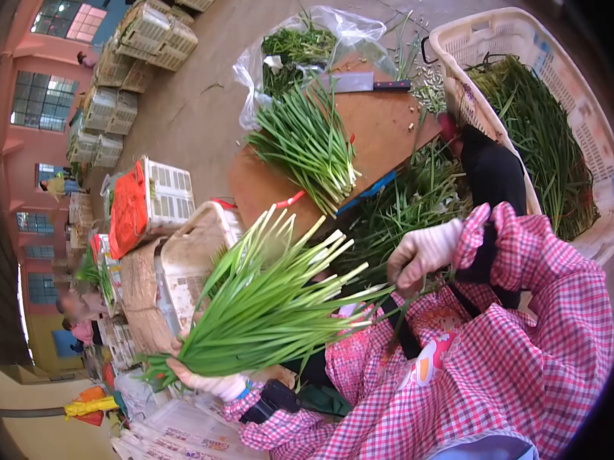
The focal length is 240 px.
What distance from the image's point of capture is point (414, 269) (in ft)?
0.986

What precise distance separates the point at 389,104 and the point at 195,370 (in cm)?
69.4

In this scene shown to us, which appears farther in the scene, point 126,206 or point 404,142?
point 126,206

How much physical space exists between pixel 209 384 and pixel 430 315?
0.394 metres

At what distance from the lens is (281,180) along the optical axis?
0.658 meters

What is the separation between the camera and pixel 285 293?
31.2cm

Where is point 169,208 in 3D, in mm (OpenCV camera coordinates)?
(-756, -118, 1145)

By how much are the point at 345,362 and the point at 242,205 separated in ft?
1.792

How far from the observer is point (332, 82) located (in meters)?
0.578

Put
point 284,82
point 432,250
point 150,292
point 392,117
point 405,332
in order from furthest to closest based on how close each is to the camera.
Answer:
point 150,292 > point 284,82 > point 392,117 > point 405,332 > point 432,250

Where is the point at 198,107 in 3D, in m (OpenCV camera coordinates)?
(-0.760, -0.887, 1.399)

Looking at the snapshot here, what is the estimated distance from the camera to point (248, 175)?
2.408 ft

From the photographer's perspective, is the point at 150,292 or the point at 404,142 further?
the point at 150,292

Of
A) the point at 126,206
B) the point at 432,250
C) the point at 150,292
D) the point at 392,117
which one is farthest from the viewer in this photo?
the point at 126,206

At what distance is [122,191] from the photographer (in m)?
1.126

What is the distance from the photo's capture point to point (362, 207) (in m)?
0.686

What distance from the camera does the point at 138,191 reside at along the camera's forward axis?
963 millimetres

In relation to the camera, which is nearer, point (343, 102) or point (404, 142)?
point (404, 142)

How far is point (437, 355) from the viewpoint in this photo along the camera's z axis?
263 millimetres

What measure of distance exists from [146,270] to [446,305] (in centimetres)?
124.7

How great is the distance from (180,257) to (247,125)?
2.097 ft

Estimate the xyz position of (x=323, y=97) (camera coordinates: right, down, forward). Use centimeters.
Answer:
(5.5, -37.3, 59.6)

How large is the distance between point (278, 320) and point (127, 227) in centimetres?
126.4
